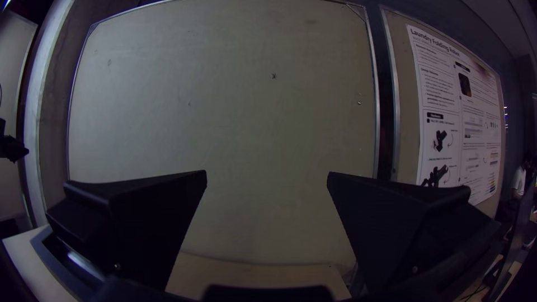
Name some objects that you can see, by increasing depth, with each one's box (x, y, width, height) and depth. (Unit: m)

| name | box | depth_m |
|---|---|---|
| beige bulletin board | [383, 8, 122, 208] | 0.584 |
| beige bulletin board | [68, 0, 310, 272] | 0.623 |

